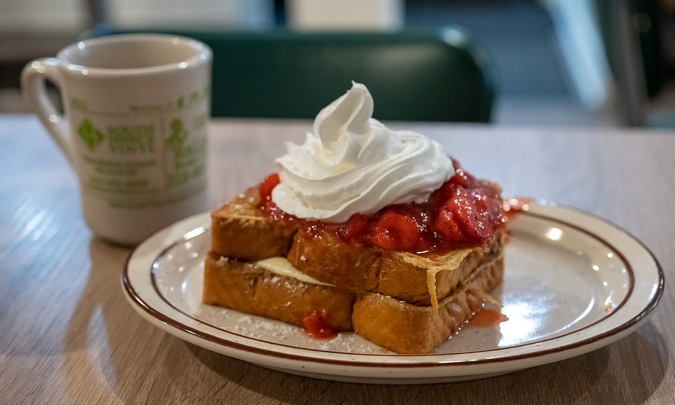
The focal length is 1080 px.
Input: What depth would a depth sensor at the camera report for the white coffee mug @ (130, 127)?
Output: 22.4 inches.
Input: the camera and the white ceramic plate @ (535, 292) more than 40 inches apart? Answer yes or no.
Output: No.
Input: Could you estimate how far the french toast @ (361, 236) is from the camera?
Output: 19.3 inches.
